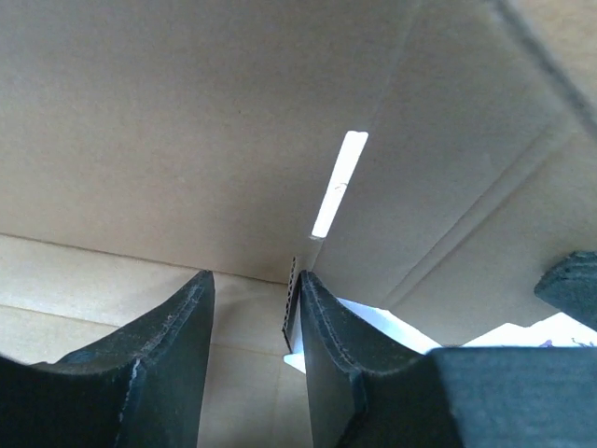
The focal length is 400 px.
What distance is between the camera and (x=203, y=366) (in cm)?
12.0

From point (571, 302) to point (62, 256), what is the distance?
0.531ft

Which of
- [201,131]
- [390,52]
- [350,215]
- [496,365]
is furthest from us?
[350,215]

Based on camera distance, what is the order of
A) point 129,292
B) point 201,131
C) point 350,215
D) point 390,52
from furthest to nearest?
point 129,292 → point 350,215 → point 201,131 → point 390,52

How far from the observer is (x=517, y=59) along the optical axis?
0.227 ft

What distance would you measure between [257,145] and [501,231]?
64mm

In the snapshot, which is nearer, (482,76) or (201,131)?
(482,76)

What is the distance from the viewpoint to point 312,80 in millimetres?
79

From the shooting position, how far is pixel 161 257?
15.2cm

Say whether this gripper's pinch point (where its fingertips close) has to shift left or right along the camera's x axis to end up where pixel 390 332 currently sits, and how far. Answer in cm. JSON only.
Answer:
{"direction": "right", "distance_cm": 5.2}

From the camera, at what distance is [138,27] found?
0.073 meters

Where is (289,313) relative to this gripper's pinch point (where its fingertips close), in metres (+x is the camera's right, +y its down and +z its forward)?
(0.012, 0.014, 0.008)

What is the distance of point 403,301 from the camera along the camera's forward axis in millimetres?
151

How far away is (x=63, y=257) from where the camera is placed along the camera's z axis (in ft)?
0.487

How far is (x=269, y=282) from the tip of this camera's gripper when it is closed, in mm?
15

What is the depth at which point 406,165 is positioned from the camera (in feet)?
0.309

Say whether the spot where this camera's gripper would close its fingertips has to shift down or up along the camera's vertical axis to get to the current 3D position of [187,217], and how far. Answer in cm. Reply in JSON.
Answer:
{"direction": "up", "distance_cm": 2.2}

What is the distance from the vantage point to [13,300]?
13.9 cm

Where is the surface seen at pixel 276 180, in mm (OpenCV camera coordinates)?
(-6, -11, 106)

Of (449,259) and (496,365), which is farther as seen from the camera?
(449,259)

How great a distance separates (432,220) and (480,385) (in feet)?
0.260

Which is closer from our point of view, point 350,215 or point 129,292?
point 350,215

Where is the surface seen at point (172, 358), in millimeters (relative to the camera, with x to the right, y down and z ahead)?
(-26, 28, 82)

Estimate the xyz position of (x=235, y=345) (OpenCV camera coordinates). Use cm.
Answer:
(-2.4, 4.6, 15.1)

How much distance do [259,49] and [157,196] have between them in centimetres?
6.1

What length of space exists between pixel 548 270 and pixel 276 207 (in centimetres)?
7.3

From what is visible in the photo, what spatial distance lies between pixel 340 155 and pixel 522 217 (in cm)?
4.5
